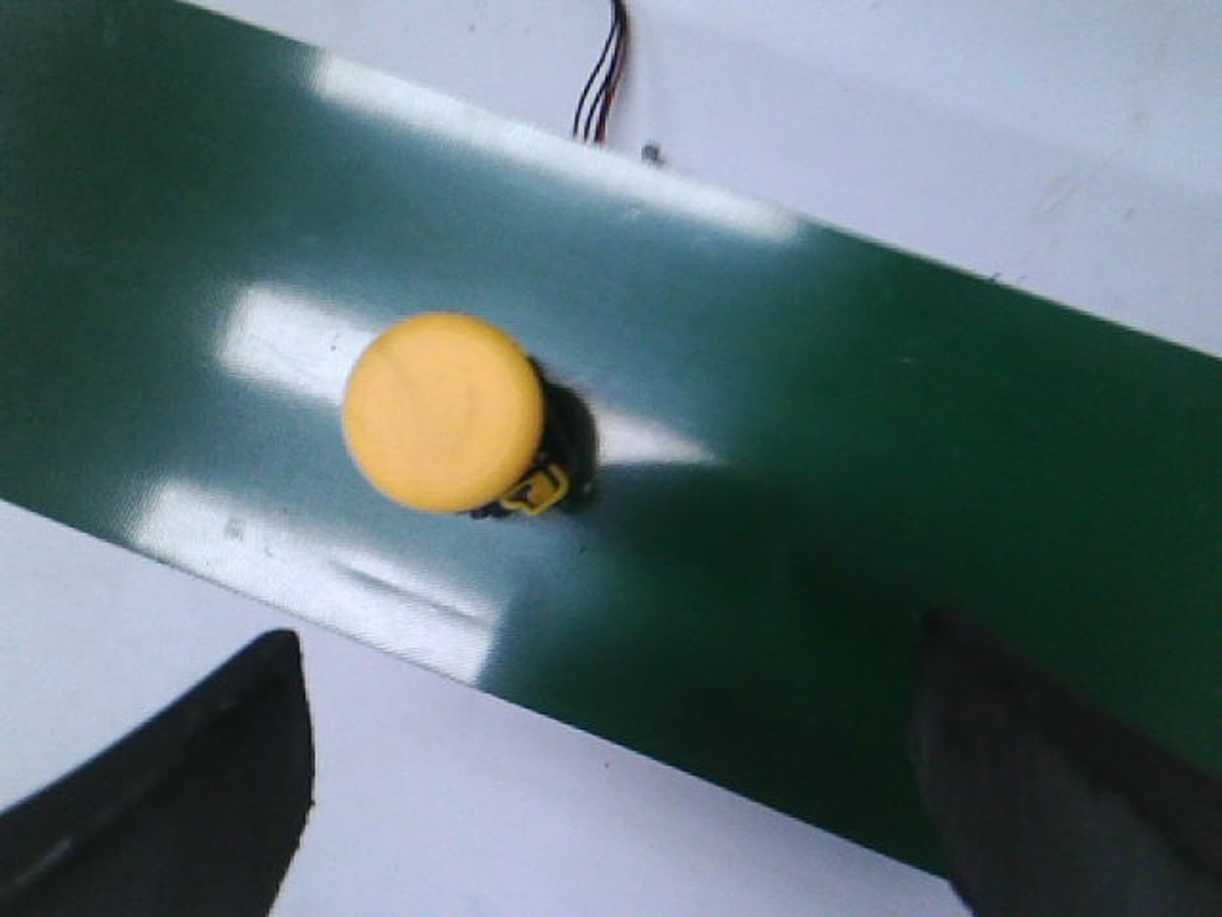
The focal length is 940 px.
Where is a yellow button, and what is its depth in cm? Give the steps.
Location: (443, 400)
Endpoints: (344, 412), (543, 412)
Apparent size = 543 - 344 = 199 px
Actual size ~ 2.6 cm
Depth = focal length * actual size / apparent size = 940 * 2.6 / 199 = 12.3 cm
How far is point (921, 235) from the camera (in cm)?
30.4
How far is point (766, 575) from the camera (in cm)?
23.8
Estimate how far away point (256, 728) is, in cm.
9.6
